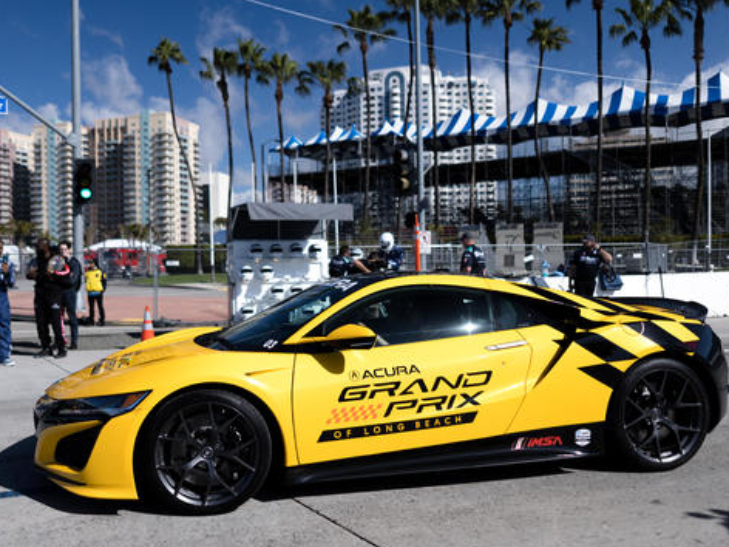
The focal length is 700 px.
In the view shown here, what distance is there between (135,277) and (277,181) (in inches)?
1587

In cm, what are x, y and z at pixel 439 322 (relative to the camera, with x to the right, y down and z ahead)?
(45, 30, 429)

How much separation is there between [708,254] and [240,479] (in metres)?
22.9

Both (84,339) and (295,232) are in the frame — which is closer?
(84,339)

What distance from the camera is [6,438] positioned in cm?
535

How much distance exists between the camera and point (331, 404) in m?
3.83

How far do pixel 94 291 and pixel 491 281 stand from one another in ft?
41.2

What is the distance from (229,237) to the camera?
519 inches

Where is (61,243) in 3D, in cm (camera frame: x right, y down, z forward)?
(-530, -53, 1183)

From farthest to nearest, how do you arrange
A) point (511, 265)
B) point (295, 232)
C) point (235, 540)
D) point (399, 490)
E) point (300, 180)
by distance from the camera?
1. point (300, 180)
2. point (511, 265)
3. point (295, 232)
4. point (399, 490)
5. point (235, 540)

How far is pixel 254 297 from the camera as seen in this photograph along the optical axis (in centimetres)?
1310

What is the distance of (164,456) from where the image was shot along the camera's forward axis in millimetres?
3657

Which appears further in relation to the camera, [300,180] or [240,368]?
[300,180]

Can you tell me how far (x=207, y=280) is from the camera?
38.5 metres

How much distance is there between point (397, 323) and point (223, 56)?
4733cm

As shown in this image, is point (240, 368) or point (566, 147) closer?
point (240, 368)

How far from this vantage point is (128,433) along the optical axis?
11.7 ft

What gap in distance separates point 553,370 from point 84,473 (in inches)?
109

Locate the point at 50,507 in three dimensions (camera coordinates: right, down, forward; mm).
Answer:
(-1767, 1317, 3800)

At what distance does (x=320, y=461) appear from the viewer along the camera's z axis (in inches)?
151

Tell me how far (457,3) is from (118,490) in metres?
42.0

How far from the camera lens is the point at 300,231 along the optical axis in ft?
48.3

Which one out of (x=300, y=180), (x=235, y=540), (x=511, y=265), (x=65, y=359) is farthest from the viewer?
(x=300, y=180)
